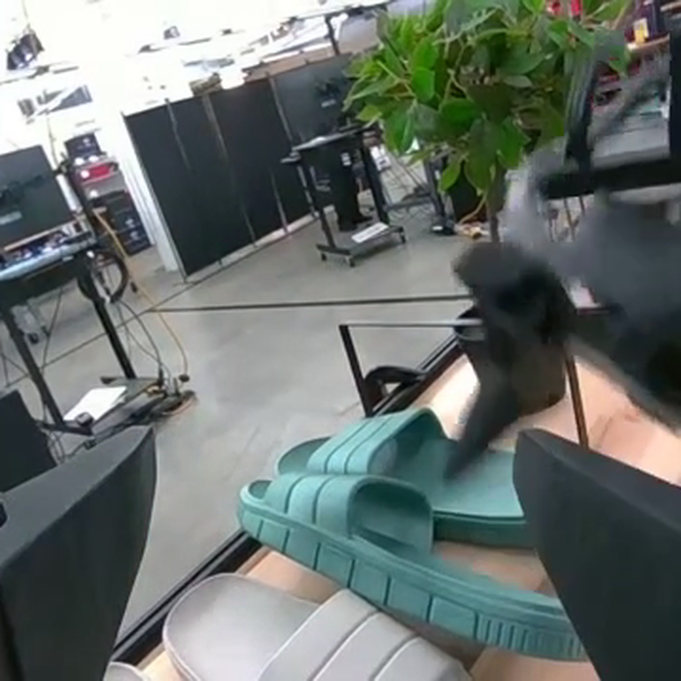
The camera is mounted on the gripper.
Input: What is the remaining forward travel for the fingers to reach the teal rubber located at 349,523? Use a full sentence.
Output: The forward distance from the fingertips along the gripper's pointing direction to the teal rubber located at 349,523 is 8.4 inches.
Input: do i go right to grab the teal rubber located at 349,523?
Output: yep
Input: For the teal rubber located at 349,523, give the up-or-down offset from the gripper's boresight in the wrist image. Use a full sentence.
Output: Aligning the fingers with the teal rubber located at 349,523, as seen in the wrist camera, takes a vertical move of 6.7 inches down.
